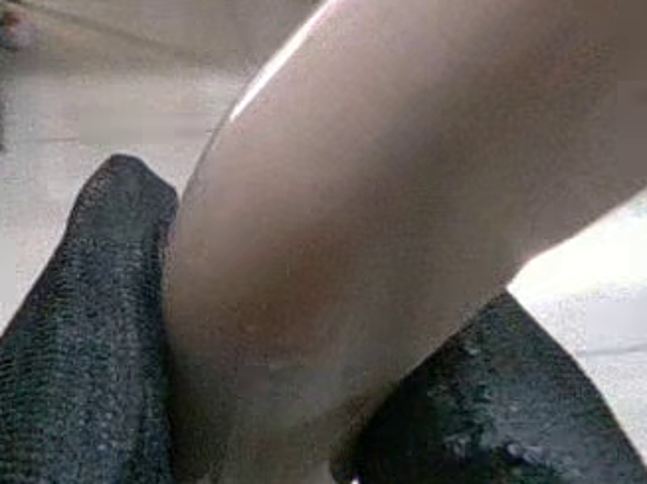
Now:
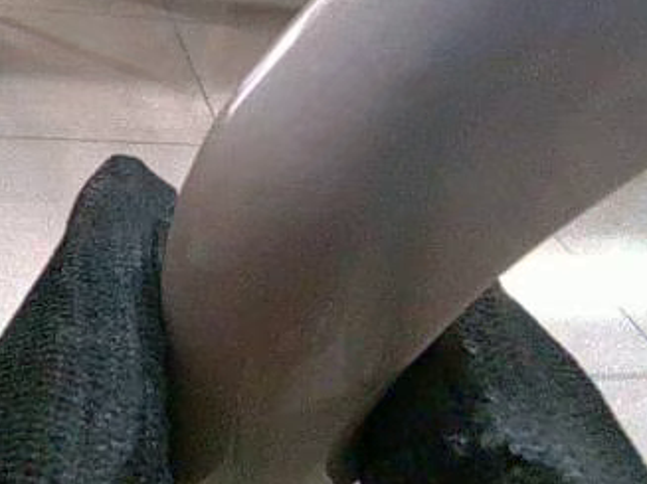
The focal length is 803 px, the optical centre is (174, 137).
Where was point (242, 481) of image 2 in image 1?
on the gripper
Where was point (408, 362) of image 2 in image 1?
on the gripper
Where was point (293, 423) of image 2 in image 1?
on the gripper
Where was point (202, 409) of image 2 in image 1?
on the gripper
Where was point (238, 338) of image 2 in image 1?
on the gripper
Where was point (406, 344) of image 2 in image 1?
on the gripper
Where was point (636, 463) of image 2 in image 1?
on the gripper
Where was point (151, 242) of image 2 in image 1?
on the gripper
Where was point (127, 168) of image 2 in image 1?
on the gripper
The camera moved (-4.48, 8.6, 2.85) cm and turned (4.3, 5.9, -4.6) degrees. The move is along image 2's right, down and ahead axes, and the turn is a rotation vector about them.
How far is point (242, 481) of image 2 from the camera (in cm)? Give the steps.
In image 1: it moves with the camera, so can't triangulate
Depth ≈ 7.1 cm
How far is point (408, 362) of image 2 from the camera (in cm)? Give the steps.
In image 1: it moves with the camera, so can't triangulate
Depth ≈ 6.3 cm
